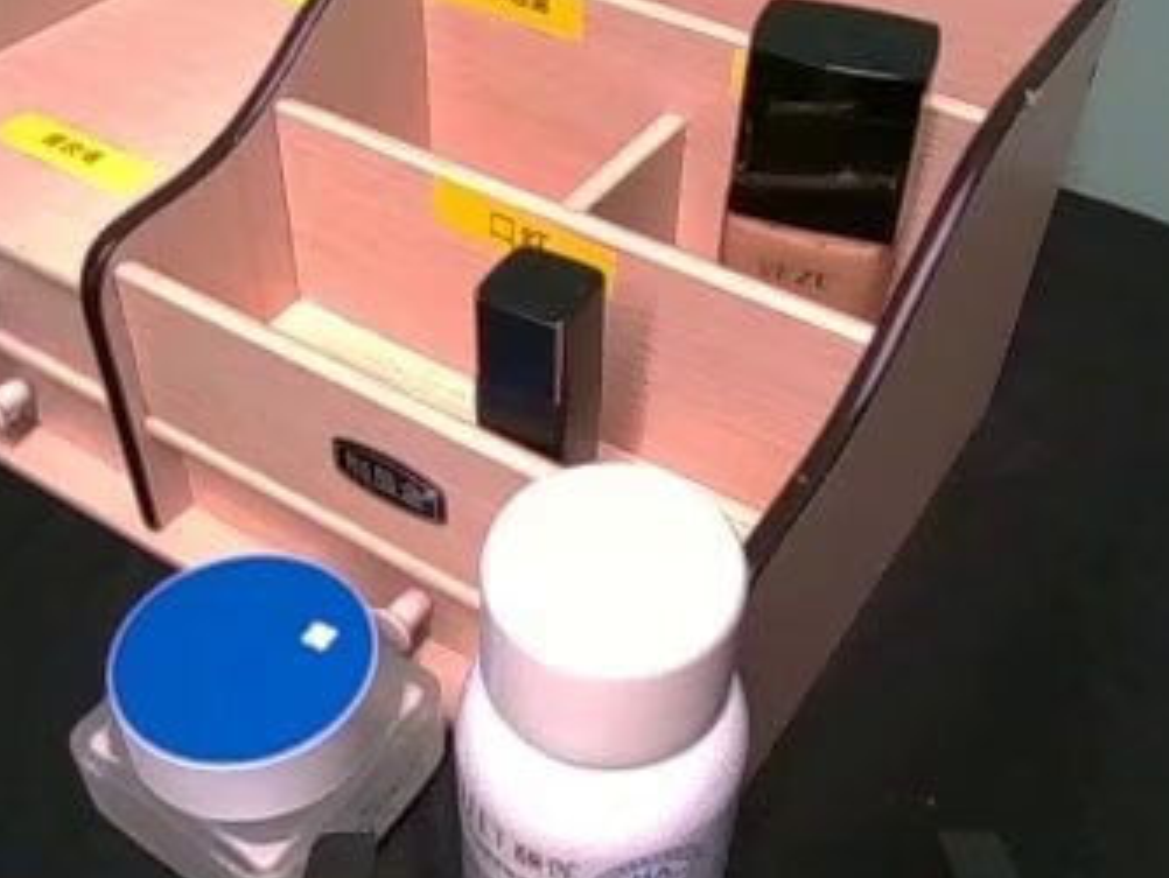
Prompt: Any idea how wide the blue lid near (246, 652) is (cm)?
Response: I'd say 5.3cm.

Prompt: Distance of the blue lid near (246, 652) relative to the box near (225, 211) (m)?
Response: Straight line: 0.115m.

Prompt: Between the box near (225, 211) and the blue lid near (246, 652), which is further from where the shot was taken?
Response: The farther one is the box.

